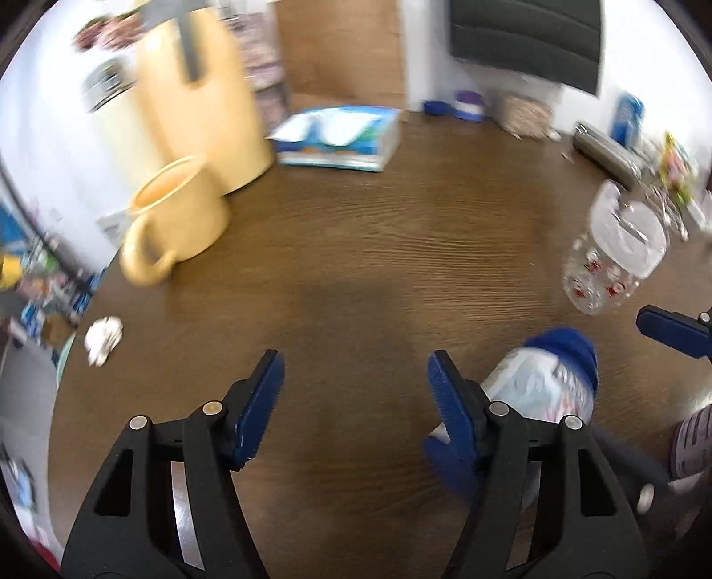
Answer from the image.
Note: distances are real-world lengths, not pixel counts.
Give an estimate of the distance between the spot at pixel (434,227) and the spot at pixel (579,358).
Measured point to point, the spot at pixel (434,227) and the spot at pixel (579,358) are 0.170 meters apart.
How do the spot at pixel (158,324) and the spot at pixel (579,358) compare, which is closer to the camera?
Measured from the camera, the closer of the spot at pixel (158,324) and the spot at pixel (579,358) is the spot at pixel (579,358).
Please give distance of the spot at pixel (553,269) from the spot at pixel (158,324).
A string stretched from the spot at pixel (553,269) to the spot at pixel (158,324) would measure 0.352 meters.
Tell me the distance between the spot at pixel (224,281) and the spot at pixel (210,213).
Straight-line distance, the spot at pixel (224,281) to the spot at pixel (210,213): 0.077 meters.
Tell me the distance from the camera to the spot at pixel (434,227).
From where the picture was taken, the spot at pixel (434,227) is about 0.234 meters away.
